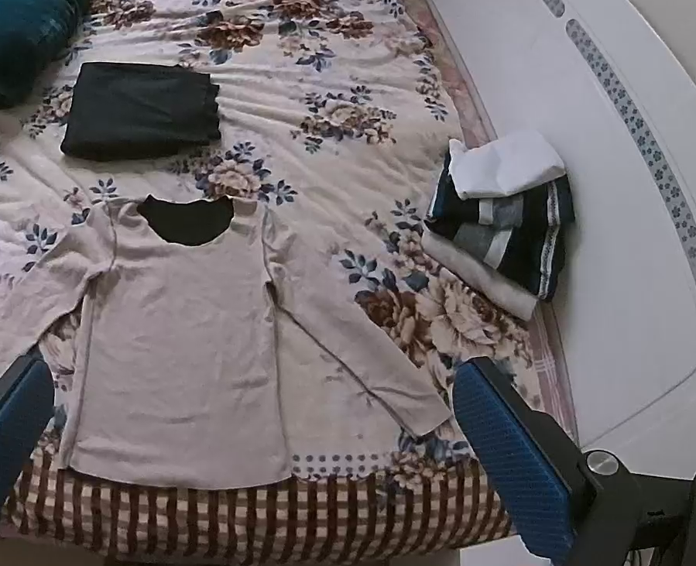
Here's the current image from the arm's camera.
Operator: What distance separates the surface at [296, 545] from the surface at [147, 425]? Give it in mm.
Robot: 165
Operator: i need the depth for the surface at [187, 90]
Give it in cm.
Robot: 53.6
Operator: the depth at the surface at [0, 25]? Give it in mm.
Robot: 415
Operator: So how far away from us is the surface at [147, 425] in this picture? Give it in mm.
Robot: 367
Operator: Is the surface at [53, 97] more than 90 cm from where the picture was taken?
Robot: no
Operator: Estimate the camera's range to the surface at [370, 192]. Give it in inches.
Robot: 21.5
